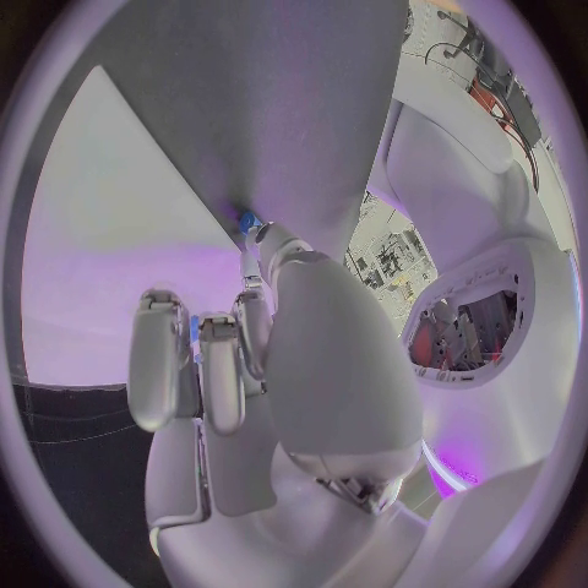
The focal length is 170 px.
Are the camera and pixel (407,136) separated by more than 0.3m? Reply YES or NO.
NO
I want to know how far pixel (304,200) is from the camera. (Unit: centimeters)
I'd say 13.5cm.
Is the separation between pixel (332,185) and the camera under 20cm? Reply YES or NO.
YES
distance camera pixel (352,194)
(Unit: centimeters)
Roughly 15.8cm from the viewpoint.
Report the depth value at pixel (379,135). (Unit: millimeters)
Somewhere near 106mm.
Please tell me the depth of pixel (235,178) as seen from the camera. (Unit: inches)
Around 3.5in.
